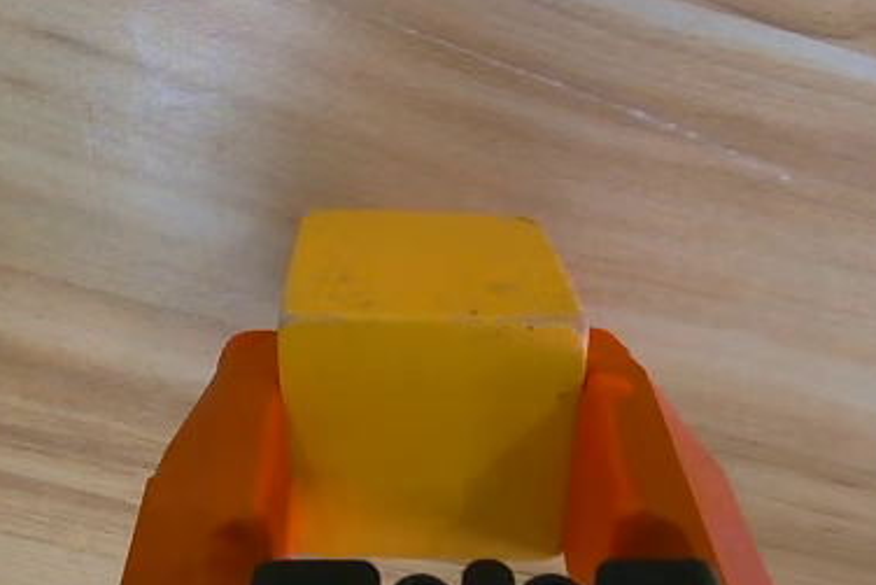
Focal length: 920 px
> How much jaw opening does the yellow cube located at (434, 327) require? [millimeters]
40 mm
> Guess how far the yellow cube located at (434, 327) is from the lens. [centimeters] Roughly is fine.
12 cm
